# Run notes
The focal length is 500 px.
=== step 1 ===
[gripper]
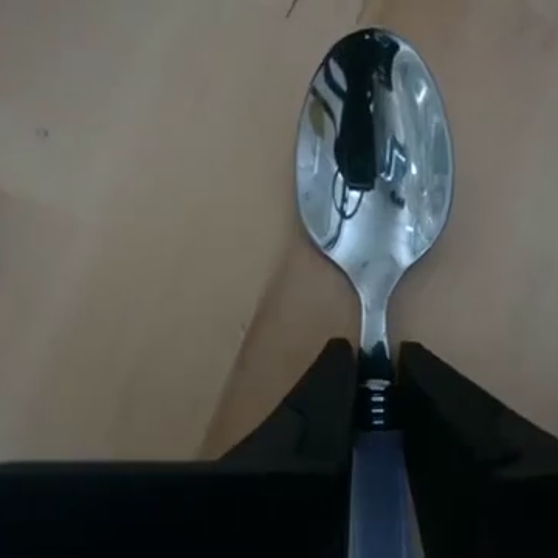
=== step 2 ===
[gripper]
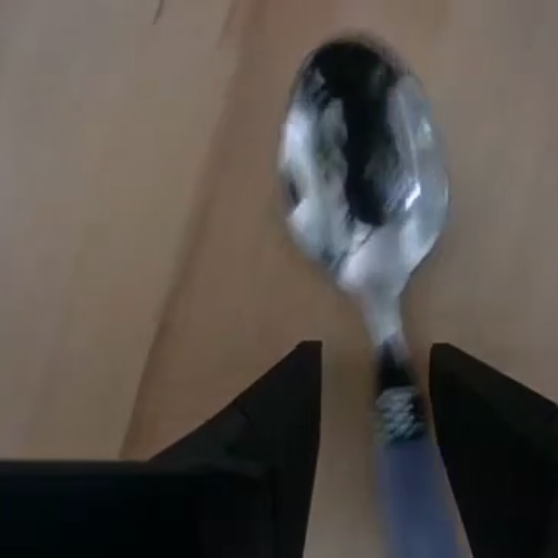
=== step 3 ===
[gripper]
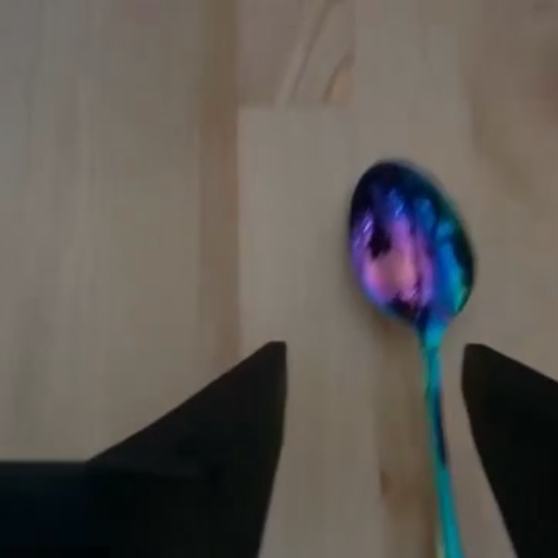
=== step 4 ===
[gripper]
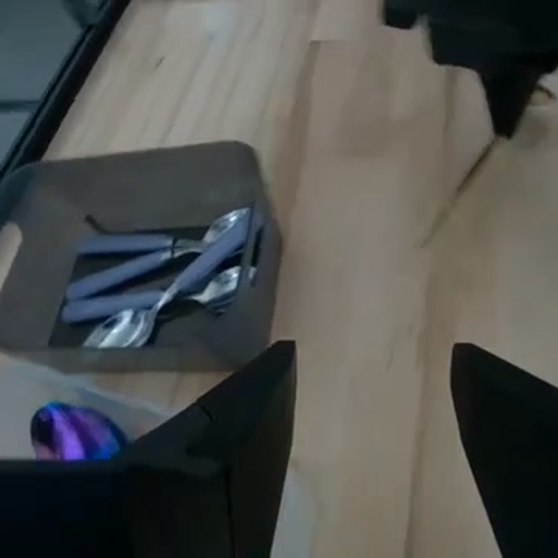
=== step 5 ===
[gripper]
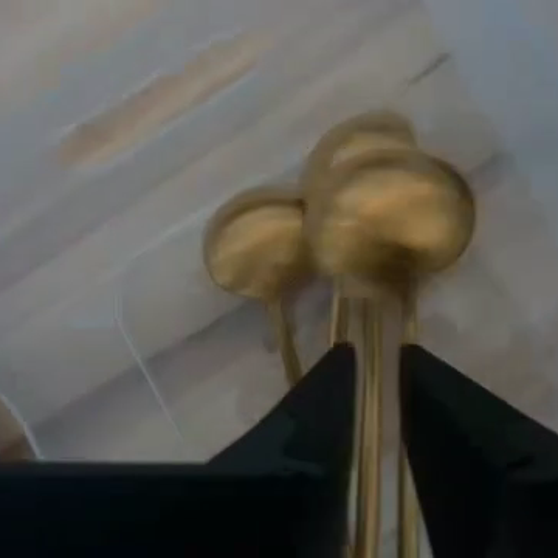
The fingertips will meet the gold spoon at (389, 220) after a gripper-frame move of 0.2 in to the right, 1.0 in up and 1.5 in forward.
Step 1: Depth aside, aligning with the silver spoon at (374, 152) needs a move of 0.1 in to the left and 1.8 in up.
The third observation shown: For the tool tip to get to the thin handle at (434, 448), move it 1.0 in to the right, 2.4 in down and 2.0 in forward.
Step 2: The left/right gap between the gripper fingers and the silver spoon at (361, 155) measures 0.2 in to the left.
